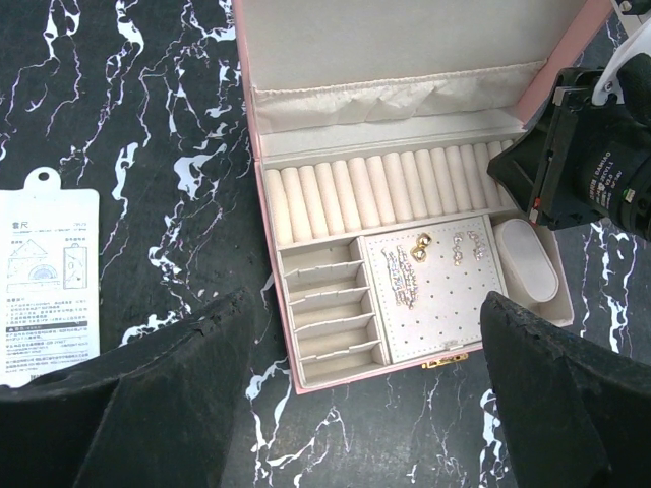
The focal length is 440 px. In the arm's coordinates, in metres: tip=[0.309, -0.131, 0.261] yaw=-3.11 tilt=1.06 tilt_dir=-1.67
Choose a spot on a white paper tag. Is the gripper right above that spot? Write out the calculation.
White paper tag: pixel (44, 294)
Where the gripper would land: (312, 312)
Error right in the picture ≈ -0.205 m
Error up in the picture ≈ 0.013 m
Picture right, in the arm's axes = (cos(yaw), sin(yaw)) = (cos(-3.11), sin(-3.11)) = (-1.000, -0.032)
Picture up, in the arm's axes = (-sin(yaw), cos(yaw)) = (0.032, -1.000)
Move = error right · picture right + error up · picture up = -0.205 · (-1.000, -0.032) + 0.013 · (0.032, -1.000) = (0.205, -0.006) m
Target = tip + move = (0.309, -0.131) + (0.205, -0.006) = (0.514, -0.137) m
Length of the move = √(0.205² + (-0.006)²) = 0.205 m
Lined up (within 0.02 m)? 0.205 ≥ 0.02, so no
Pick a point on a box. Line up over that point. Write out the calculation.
Box: pixel (398, 86)
Where the gripper would land: (312, 312)
Error right in the picture ≈ 0.050 m
Error up in the picture ≈ 0.155 m
Picture right, in the arm's axes = (cos(yaw), sin(yaw)) = (cos(-3.11), sin(-3.11)) = (-1.000, -0.032)
Picture up, in the arm's axes = (-sin(yaw), cos(yaw)) = (0.032, -1.000)
Move = error right · picture right + error up · picture up = 0.050 · (-1.000, -0.032) + 0.155 · (0.032, -1.000) = (-0.045, -0.157) m
Target = tip + move = (0.309, -0.131) + (-0.045, -0.157) = (0.264, -0.288) m
Length of the move = √((-0.045)² + (-0.157)²) = 0.163 m
Already lined up (within 0.02 m)? 0.163 ≥ 0.02, so no
